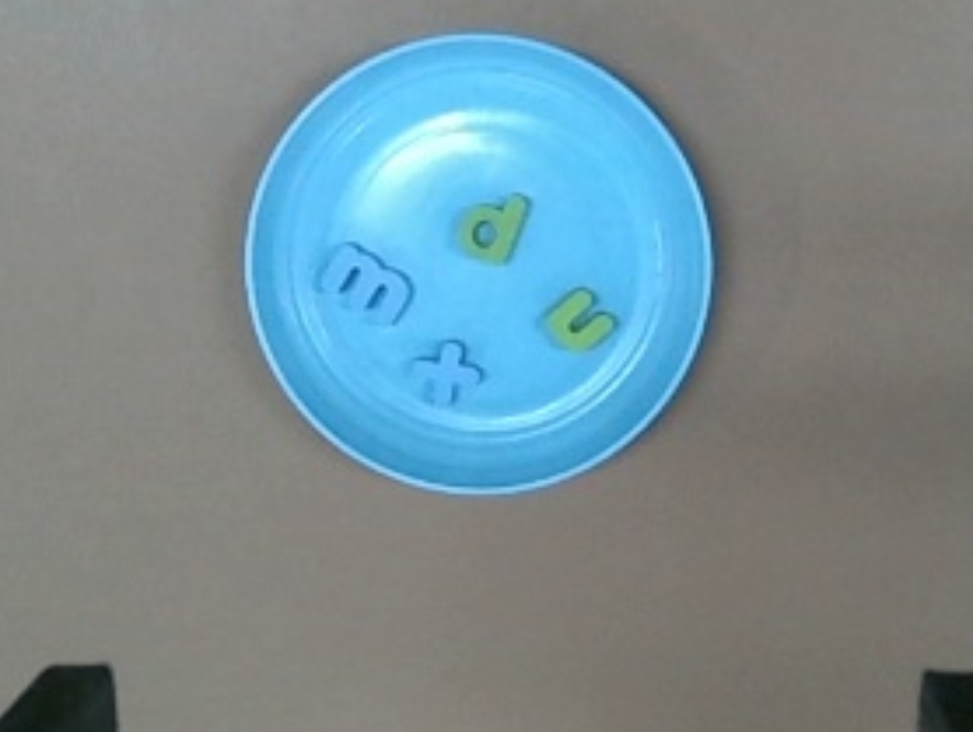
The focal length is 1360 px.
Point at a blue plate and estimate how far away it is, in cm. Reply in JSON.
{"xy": [477, 253], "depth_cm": 60.0}
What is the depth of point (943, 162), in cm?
60.5
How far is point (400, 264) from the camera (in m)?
0.60
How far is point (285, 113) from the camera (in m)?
0.60
